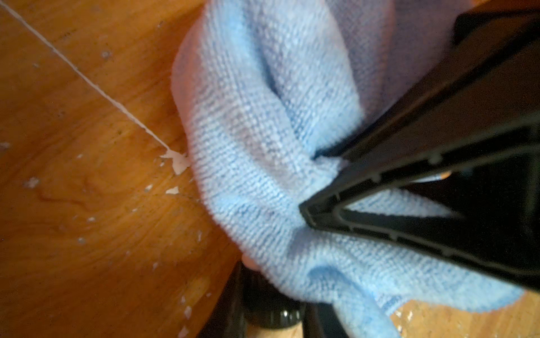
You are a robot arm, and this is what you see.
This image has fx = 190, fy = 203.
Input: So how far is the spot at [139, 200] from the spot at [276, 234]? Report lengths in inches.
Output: About 2.6 in.
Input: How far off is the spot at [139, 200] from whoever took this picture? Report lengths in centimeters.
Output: About 8.8 cm.
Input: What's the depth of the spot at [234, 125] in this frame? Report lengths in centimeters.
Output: About 6.1 cm.
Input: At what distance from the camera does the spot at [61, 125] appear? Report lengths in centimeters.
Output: About 8.4 cm.
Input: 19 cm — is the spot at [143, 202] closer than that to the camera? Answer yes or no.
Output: Yes.
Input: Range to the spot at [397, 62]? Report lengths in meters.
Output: About 0.078 m.
